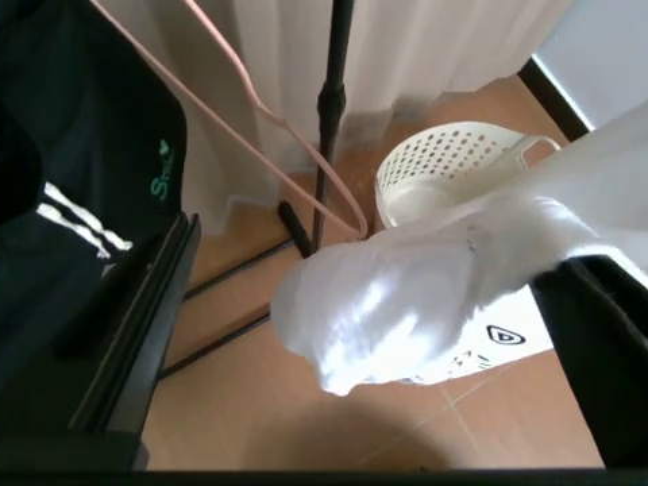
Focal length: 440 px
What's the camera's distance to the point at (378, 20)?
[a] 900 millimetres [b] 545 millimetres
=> a
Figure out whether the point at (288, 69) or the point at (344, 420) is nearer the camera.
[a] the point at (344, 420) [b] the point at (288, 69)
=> b
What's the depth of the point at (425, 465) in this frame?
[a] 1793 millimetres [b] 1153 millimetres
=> b
